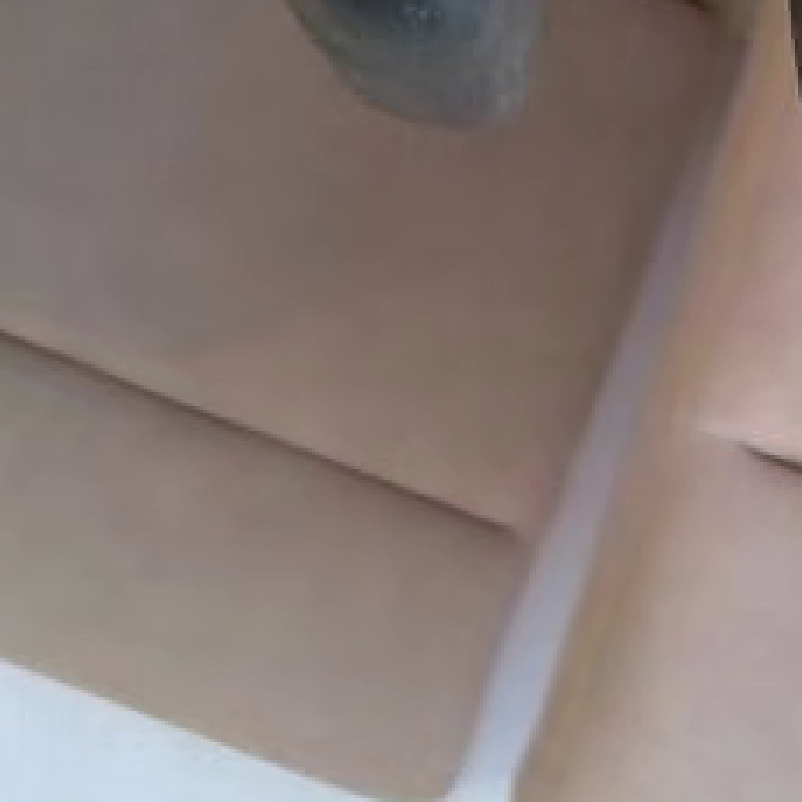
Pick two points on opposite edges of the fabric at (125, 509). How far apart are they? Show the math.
Real span ≈ 19.6 cm
Edge pixels: (61, 676), (166, 405)
Span in pixels = √((166 − 61)² + (676 − 405)²) = 291 px
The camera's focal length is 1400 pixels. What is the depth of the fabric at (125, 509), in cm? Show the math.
Depth = focal length × real span ÷ span in pixels = 1400 × 19.6 ÷ 291 = 94.3 cm
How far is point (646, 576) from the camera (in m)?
0.656
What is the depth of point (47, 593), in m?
0.935
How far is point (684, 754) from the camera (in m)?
0.633
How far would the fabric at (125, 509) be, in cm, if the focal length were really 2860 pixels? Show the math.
Depth = focal length × real span ÷ span in pixels = 2860 × 19.6 ÷ 291 = 192.6 cm
